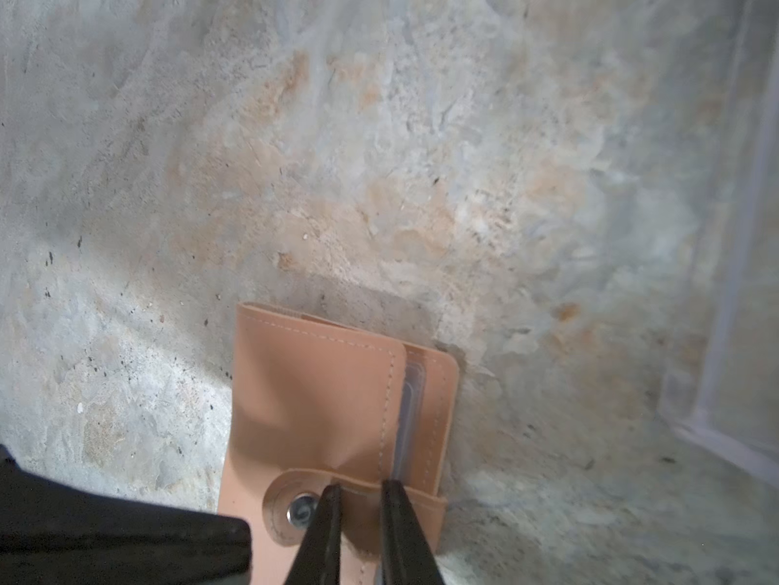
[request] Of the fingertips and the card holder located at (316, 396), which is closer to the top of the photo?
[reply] the card holder located at (316, 396)
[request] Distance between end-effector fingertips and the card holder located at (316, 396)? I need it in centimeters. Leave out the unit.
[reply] 3.3
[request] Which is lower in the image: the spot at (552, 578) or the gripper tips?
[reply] the spot at (552, 578)
